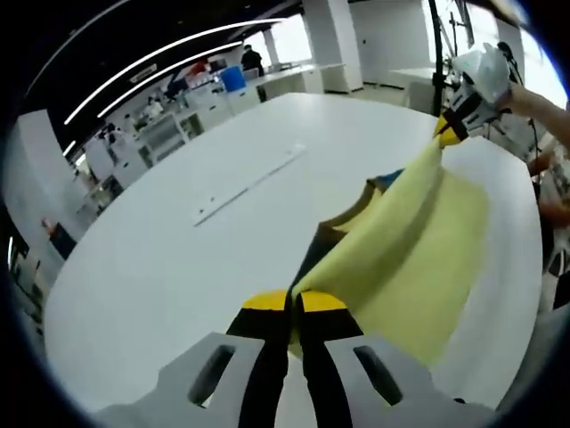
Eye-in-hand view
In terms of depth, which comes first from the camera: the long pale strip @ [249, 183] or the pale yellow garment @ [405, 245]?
pale yellow garment
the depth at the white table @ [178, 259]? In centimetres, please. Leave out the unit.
27.2
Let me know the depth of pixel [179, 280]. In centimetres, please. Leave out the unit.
24.2
